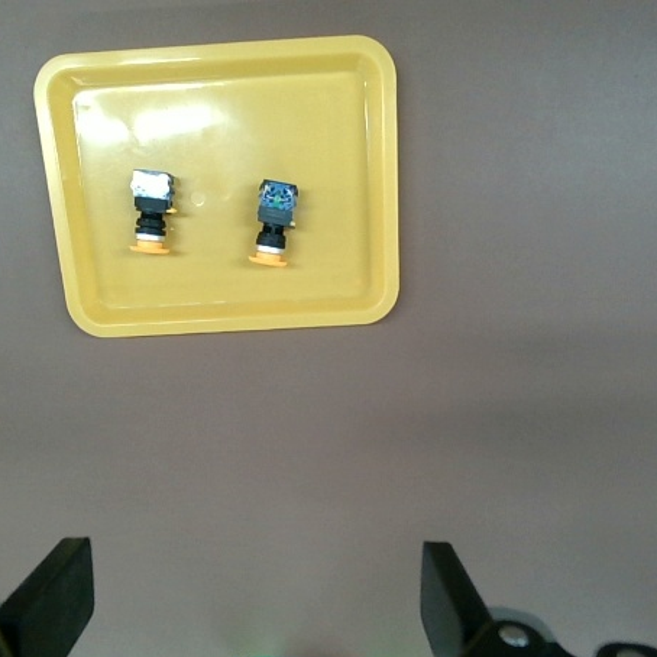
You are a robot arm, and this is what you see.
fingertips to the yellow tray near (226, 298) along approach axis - 43.7 centimetres.
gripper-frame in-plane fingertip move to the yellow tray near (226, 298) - 6.3 centimetres left, then 6.3 centimetres up.
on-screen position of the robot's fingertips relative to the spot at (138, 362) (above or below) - Below.
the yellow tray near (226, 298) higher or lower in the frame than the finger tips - Higher.
